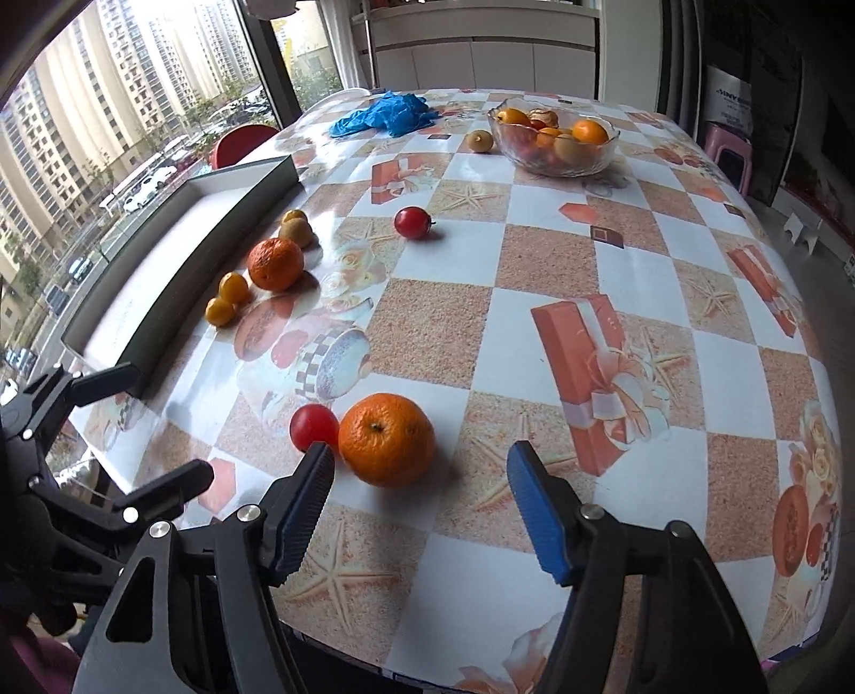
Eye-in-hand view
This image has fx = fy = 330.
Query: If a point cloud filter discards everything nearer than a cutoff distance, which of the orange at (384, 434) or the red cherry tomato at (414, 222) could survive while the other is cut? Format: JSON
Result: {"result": "the red cherry tomato"}
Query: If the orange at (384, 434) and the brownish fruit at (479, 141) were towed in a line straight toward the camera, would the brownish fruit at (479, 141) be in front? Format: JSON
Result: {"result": "no"}
